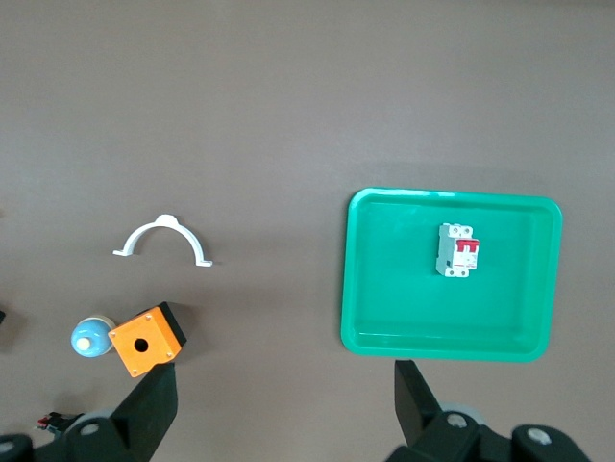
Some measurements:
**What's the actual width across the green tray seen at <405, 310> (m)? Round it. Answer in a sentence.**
It measures about 0.33 m.

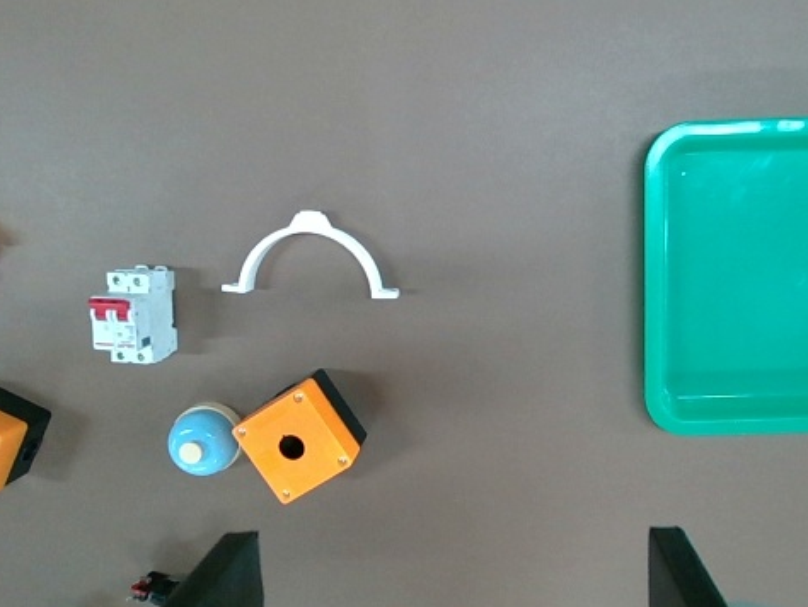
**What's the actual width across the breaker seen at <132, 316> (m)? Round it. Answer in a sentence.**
It measures about 0.07 m.

